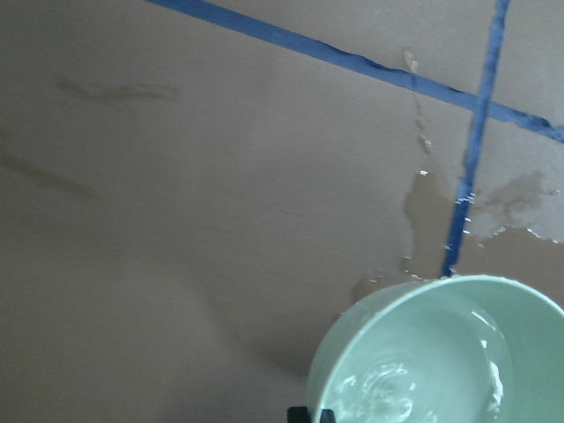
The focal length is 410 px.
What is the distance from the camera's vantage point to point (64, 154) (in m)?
0.21

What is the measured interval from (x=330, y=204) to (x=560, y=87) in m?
0.17

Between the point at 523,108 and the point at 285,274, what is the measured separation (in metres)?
0.19

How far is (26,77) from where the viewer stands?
207 millimetres

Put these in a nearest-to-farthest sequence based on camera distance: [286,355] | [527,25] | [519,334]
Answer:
[519,334] < [286,355] < [527,25]

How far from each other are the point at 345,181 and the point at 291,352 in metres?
0.10

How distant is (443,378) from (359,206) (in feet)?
0.33

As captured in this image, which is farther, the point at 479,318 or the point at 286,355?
the point at 286,355

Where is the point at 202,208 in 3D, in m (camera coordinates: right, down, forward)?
(-0.044, -0.003, 0.225)

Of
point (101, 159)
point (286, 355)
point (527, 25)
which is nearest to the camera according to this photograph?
point (101, 159)

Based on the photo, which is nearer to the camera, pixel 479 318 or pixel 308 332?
pixel 479 318

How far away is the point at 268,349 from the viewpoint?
233 millimetres

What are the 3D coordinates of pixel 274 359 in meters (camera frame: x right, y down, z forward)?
(-0.005, 0.083, 0.234)

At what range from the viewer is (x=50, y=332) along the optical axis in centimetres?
21.2

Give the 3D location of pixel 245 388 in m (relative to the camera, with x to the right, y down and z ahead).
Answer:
(-0.021, 0.098, 0.231)

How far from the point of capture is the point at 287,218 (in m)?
0.23

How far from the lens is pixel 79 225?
213 millimetres

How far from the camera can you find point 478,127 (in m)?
0.26

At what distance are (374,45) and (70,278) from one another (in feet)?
0.70

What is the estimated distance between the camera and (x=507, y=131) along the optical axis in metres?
0.26

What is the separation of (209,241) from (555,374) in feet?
0.59

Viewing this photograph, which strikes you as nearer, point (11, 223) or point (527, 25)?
point (11, 223)

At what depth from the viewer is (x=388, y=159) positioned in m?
0.24
